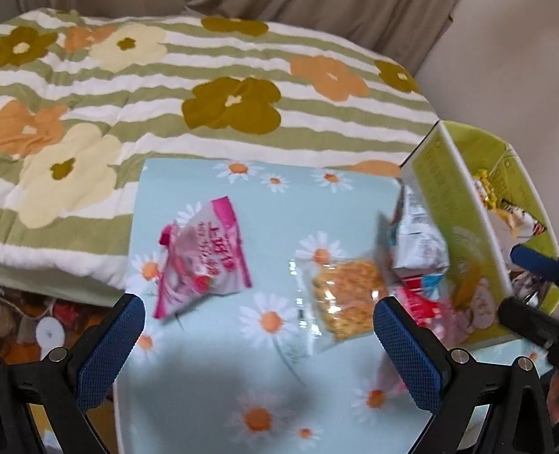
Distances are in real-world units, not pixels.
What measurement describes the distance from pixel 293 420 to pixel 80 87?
932 mm

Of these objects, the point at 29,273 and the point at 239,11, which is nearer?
the point at 29,273

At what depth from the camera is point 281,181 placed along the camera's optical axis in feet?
1.19

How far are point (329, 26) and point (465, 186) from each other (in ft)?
4.13

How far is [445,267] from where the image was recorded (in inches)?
11.27

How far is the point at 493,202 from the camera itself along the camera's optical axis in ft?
1.35

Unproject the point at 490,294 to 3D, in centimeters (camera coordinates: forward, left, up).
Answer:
(24.9, -25.4, -8.1)

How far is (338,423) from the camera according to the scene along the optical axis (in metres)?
0.23

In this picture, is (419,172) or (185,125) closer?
(419,172)

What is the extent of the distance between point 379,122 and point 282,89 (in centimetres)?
33.5

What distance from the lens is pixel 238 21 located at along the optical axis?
898mm

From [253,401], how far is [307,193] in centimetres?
26.3

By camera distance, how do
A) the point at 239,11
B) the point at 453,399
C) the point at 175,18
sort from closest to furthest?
1. the point at 453,399
2. the point at 175,18
3. the point at 239,11

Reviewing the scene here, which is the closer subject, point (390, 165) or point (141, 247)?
point (141, 247)

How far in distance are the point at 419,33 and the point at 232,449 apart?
5.571 ft

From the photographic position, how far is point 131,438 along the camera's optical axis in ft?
0.57

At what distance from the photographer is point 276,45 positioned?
34.80 inches

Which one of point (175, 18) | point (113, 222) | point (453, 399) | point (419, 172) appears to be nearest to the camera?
point (453, 399)

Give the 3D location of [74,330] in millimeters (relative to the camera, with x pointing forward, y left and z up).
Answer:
(711, 714, -373)

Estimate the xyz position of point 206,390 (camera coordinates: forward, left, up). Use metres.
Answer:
(0.223, 0.067, -0.159)

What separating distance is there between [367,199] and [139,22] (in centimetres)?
107.6

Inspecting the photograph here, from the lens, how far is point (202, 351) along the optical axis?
0.24 m

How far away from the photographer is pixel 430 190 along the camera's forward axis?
35.9 centimetres
